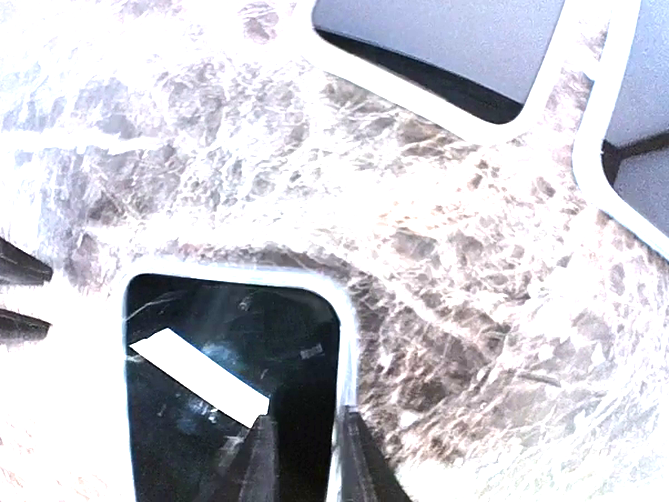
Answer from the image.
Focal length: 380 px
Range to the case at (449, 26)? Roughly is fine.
4 in
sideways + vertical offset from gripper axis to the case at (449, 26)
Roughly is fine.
right 2 in / up 4 in
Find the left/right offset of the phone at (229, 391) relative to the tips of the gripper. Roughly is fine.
left 1 in
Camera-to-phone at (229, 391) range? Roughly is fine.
4 in
